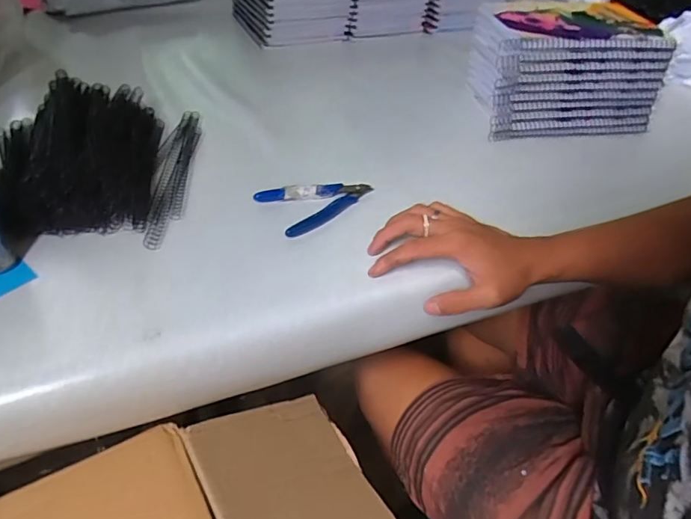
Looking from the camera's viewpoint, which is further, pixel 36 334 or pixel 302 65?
pixel 302 65

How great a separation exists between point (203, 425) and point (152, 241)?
7.13 inches

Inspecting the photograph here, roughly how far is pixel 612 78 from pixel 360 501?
0.564m

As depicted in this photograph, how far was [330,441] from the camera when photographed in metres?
0.528

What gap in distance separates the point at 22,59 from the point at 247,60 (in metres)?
0.328

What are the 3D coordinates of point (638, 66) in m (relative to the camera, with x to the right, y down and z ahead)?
(0.350, -0.233, 0.591)

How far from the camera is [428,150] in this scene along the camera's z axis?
73.3 centimetres

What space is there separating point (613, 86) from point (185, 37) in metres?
0.675

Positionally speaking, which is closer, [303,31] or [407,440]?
[407,440]

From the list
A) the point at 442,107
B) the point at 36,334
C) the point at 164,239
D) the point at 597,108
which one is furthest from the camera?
the point at 442,107

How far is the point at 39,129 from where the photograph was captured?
1.482ft

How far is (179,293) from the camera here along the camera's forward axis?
1.286 ft

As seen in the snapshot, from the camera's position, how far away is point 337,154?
0.669 metres

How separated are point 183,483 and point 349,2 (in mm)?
757

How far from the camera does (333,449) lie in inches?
20.48

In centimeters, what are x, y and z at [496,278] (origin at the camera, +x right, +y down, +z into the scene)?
(12.2, 1.5, 39.7)

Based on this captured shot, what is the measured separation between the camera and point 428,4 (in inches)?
33.87

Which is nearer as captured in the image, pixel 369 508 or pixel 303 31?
pixel 369 508

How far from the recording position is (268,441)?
479 mm

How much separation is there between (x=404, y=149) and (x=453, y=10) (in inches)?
13.81

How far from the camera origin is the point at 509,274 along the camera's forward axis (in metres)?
0.401

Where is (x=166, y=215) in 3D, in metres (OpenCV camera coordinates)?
(-0.177, -0.043, 0.457)

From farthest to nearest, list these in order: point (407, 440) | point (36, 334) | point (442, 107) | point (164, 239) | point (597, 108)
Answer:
point (442, 107) → point (597, 108) → point (407, 440) → point (164, 239) → point (36, 334)
